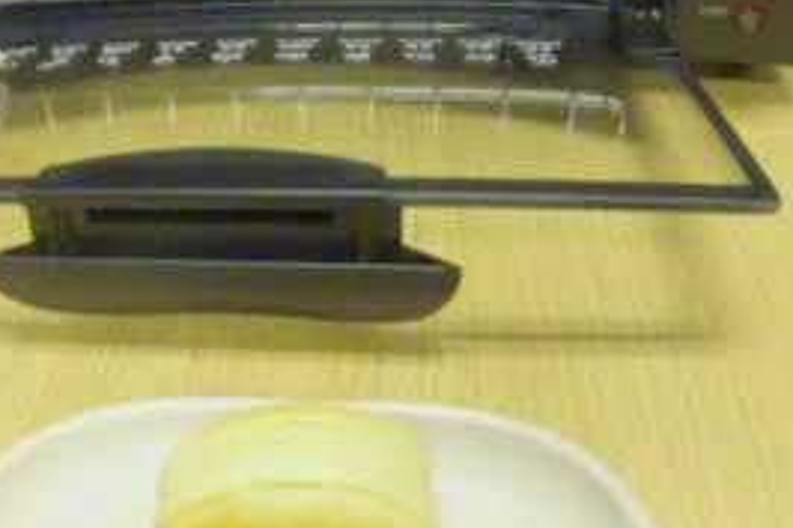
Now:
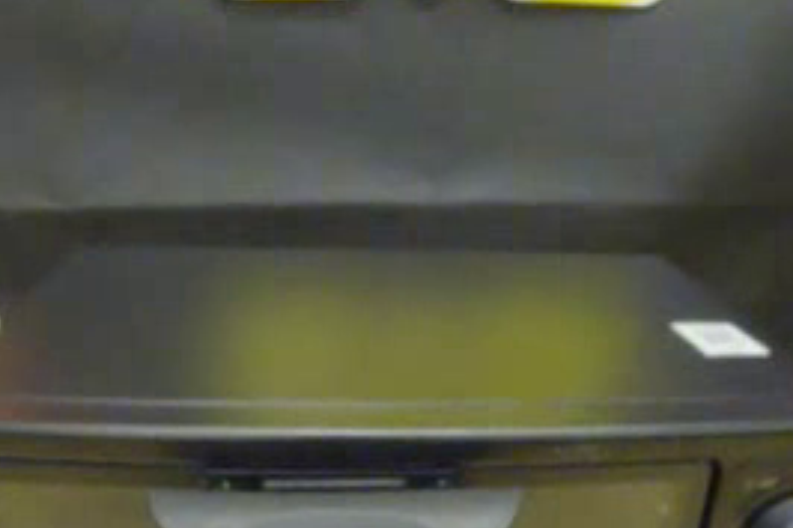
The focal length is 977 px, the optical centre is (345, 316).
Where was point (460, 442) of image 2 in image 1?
out of view
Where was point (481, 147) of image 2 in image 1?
out of view
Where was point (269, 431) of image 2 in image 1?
out of view
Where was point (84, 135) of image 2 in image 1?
out of view
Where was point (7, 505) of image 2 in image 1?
out of view
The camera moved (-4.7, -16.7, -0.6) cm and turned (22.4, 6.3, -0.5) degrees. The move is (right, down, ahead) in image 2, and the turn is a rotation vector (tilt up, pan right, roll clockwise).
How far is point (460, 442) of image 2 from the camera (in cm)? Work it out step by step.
Match in image 1: out of view, so can't triangulate
Depth ≈ 27.3 cm
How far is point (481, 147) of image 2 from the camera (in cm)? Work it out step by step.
Match in image 1: out of view, so can't triangulate
Depth ≈ 69.3 cm
